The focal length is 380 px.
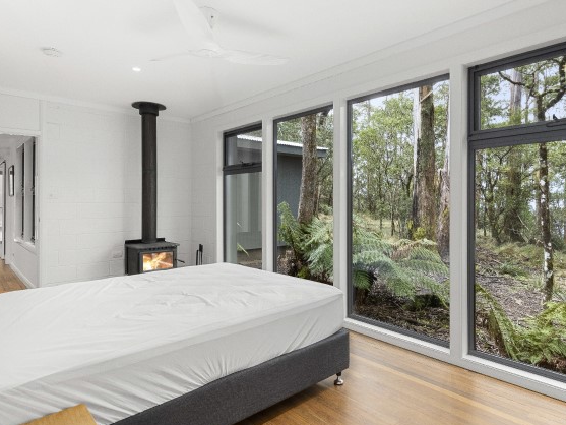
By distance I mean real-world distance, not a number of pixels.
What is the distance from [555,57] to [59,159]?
5.34 meters

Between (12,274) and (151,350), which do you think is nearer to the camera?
(151,350)

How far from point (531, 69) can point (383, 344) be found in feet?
7.99

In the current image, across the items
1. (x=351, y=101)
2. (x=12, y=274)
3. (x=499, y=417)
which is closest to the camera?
(x=499, y=417)

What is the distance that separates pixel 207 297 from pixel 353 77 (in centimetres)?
255

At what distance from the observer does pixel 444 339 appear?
10.5 ft

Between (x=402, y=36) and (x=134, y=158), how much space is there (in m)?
4.11

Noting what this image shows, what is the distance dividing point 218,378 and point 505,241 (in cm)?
228

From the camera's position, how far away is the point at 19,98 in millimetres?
4647

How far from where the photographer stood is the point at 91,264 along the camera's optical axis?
524 centimetres

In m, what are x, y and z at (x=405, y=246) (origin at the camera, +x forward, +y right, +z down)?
(3.50, 1.13, 0.31)

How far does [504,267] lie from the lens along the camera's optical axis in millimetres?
2854

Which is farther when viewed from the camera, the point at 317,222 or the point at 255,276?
the point at 317,222

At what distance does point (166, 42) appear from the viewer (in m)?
3.28

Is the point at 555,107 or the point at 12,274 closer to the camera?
the point at 555,107

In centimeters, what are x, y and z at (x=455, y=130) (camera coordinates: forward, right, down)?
(293, 134, -63)

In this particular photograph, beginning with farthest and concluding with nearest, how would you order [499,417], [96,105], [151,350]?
[96,105], [499,417], [151,350]

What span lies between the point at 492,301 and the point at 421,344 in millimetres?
658

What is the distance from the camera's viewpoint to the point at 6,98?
4.57 meters

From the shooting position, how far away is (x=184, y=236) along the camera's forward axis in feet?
20.0

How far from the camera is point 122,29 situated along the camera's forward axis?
3046mm

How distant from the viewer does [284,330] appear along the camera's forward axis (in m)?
2.20

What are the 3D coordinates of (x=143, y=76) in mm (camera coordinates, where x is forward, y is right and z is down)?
(4157, -1518, -1480)
